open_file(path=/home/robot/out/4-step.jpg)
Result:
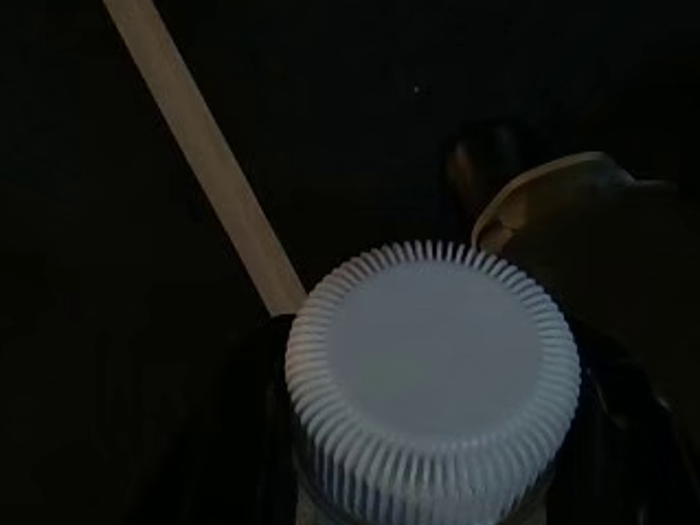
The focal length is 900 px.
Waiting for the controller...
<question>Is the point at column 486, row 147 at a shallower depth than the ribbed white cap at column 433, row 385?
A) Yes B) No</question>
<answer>B</answer>
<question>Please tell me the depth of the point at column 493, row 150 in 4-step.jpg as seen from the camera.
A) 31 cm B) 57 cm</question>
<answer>B</answer>
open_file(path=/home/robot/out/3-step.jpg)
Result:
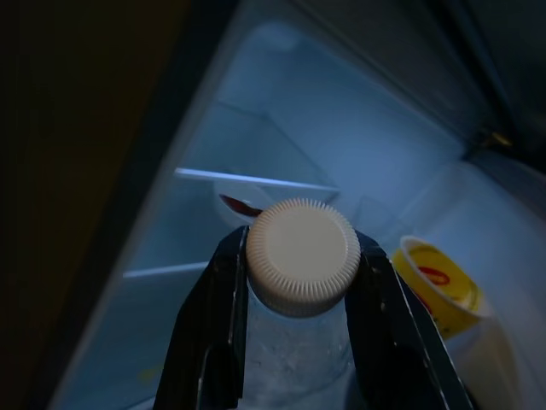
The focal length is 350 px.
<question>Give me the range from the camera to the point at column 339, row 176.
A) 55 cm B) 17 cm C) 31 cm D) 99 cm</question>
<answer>A</answer>
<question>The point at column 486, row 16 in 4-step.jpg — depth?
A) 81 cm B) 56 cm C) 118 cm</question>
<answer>B</answer>
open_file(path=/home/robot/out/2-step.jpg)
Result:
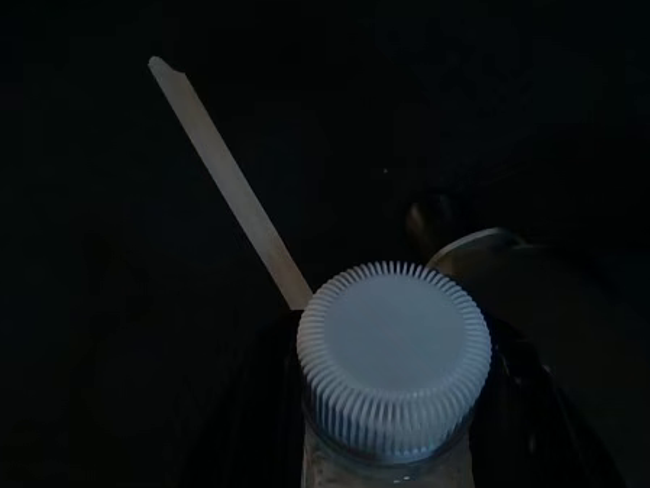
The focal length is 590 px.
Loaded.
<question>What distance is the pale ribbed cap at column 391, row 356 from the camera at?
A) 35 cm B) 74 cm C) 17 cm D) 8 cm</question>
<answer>D</answer>
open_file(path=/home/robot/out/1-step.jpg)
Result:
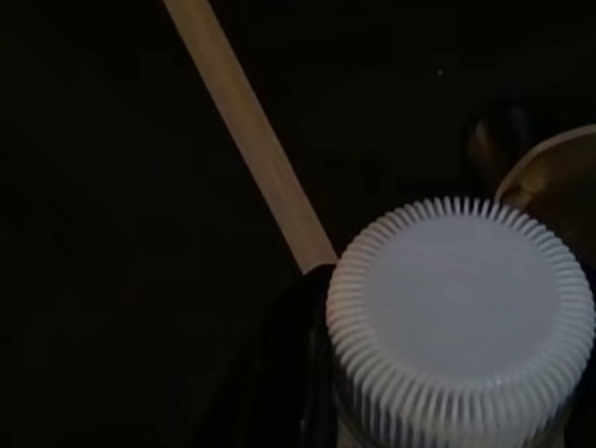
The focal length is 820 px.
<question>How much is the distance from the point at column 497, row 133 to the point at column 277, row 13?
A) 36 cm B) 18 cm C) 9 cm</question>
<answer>B</answer>
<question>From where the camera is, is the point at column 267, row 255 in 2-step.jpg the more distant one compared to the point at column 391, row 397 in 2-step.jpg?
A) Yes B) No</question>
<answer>A</answer>
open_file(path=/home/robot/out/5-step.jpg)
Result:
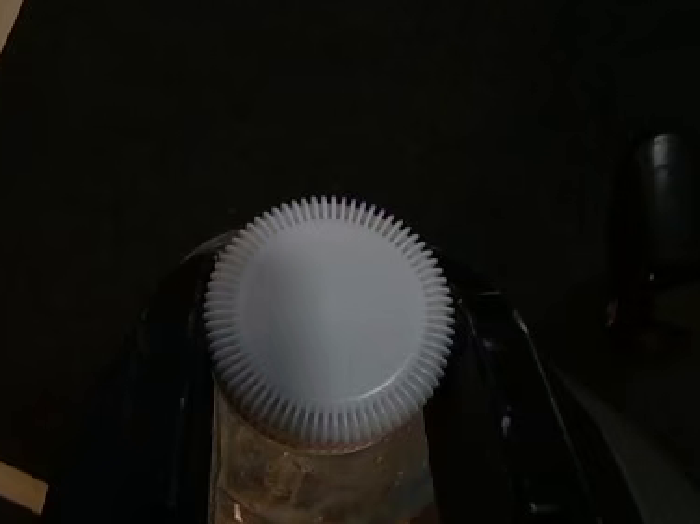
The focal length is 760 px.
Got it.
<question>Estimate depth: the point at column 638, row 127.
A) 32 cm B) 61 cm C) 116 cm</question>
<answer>B</answer>
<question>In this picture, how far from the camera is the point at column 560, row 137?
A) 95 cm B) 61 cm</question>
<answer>B</answer>
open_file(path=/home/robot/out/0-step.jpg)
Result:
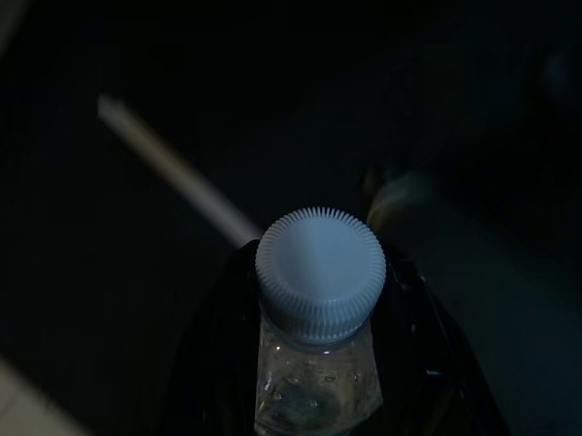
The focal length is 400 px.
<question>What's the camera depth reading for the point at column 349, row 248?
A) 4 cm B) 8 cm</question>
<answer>B</answer>
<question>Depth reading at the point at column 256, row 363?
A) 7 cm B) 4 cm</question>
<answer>A</answer>
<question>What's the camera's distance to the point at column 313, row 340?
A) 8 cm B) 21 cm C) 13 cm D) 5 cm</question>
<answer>A</answer>
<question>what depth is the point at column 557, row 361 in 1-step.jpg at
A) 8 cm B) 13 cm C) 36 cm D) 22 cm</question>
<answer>A</answer>
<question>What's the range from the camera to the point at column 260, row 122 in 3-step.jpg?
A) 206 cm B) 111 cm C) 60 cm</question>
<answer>C</answer>
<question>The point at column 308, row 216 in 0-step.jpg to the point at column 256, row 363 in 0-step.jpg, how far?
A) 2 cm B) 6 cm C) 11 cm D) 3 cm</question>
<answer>D</answer>
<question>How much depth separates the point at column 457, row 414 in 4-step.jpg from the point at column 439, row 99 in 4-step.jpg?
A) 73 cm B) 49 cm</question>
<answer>B</answer>
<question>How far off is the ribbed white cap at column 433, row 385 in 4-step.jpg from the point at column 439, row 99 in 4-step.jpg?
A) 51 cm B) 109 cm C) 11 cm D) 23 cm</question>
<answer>A</answer>
